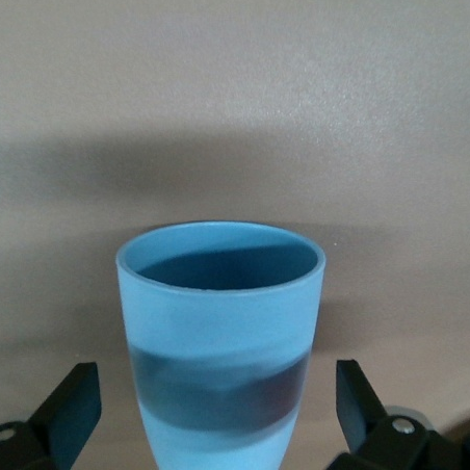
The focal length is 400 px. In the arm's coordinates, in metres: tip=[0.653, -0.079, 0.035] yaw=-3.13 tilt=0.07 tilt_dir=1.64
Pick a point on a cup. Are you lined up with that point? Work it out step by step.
Cup: at (219, 295)
Where the gripper would land: (218, 368)
Gap right in the image ≈ 0.003 m
Gap up in the image ≈ 0.042 m
Image right, in the arm's axes = (cos(yaw), sin(yaw)) = (cos(-3.13), sin(-3.13)) = (-1.000, -0.012)
Image up, in the arm's axes = (-sin(yaw), cos(yaw)) = (0.012, -1.000)
Move = gap right × image right + gap up × image up = 0.003 × (-1.000, -0.012) + 0.042 × (0.012, -1.000) = (-0.002, -0.042) m
Goal = tip + move = (0.653, -0.079) + (-0.002, -0.042) = (0.651, -0.121) m
Length of the move = √((-0.002)² + (-0.042)²) = 0.042 m
Lined up (within 0.02 m)? 0.042 ≥ 0.02, so no
